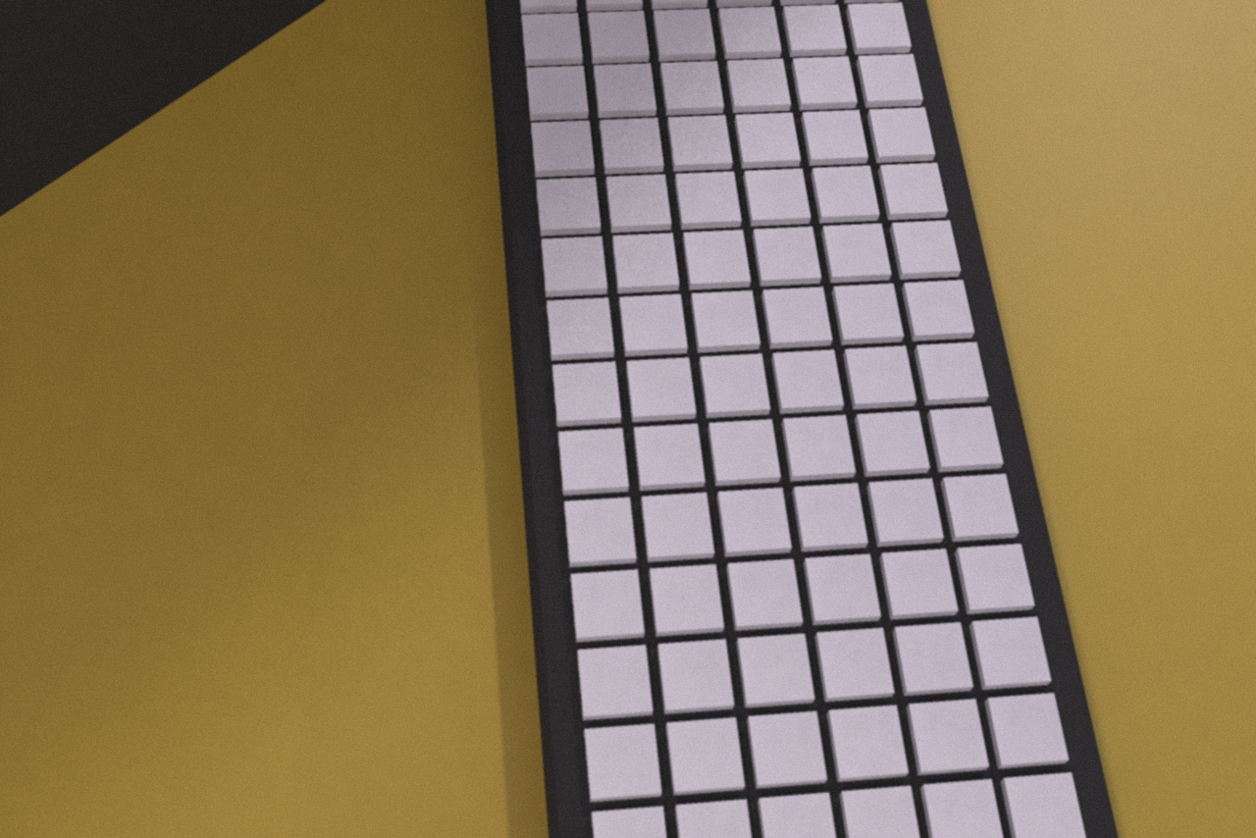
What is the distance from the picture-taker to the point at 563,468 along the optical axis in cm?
40.5

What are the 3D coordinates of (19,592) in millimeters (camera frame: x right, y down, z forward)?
(-148, 42, 399)

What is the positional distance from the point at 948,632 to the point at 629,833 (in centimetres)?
9.1

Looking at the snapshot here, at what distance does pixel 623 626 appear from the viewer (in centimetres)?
38.7

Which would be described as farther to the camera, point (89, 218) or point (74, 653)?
point (89, 218)

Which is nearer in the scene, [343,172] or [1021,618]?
[1021,618]

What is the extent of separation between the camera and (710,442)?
0.41m

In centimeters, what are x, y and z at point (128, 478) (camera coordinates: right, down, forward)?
(-12.6, 1.5, 41.4)

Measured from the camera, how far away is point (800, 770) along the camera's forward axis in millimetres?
374

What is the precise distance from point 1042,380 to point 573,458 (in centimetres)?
13.3

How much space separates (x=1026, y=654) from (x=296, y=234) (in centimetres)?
22.2

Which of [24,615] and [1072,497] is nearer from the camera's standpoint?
[24,615]

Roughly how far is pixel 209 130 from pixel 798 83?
16.7 cm

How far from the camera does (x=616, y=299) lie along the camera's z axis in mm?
431

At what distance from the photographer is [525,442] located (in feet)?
1.35

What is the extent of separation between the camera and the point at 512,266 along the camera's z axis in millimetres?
434

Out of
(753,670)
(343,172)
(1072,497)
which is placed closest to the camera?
(753,670)

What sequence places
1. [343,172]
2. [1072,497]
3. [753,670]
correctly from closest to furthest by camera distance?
1. [753,670]
2. [1072,497]
3. [343,172]

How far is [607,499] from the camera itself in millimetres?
402

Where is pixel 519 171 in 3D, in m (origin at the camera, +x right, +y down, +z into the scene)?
(-0.030, -0.068, 0.447)

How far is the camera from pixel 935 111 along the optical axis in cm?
46.6

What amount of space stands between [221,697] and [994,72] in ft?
0.94

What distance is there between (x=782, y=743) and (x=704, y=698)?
2.1 centimetres
